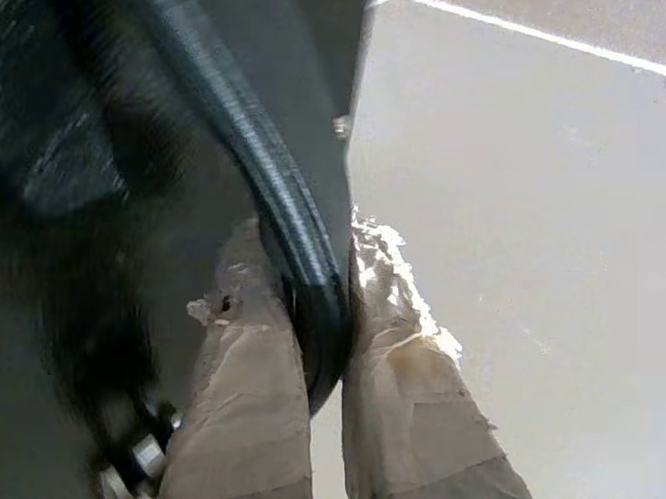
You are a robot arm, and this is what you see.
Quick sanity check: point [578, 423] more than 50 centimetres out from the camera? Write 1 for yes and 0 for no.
0
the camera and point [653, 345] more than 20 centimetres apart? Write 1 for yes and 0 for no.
1
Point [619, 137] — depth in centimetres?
38.9 centimetres
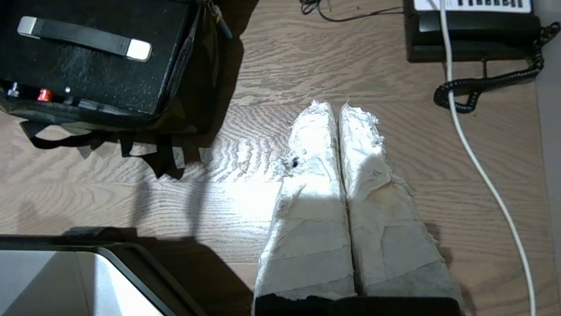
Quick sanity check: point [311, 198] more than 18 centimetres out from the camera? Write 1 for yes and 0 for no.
0
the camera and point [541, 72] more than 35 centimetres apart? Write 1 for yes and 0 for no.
1
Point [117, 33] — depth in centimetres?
53.5 centimetres
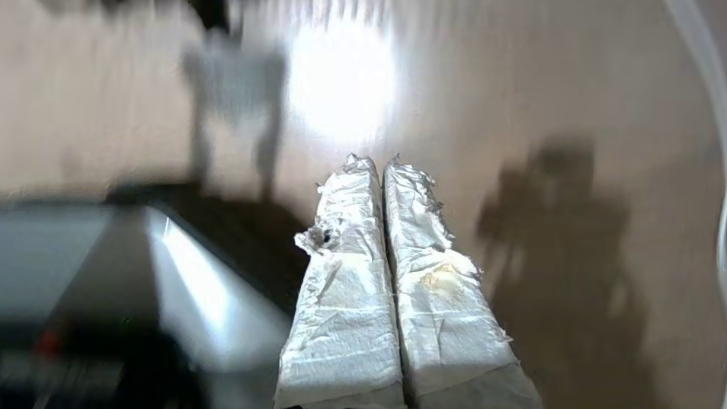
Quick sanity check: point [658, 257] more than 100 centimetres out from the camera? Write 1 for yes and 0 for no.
0
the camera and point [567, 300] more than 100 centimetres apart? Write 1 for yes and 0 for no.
0
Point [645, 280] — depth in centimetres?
59.8 centimetres
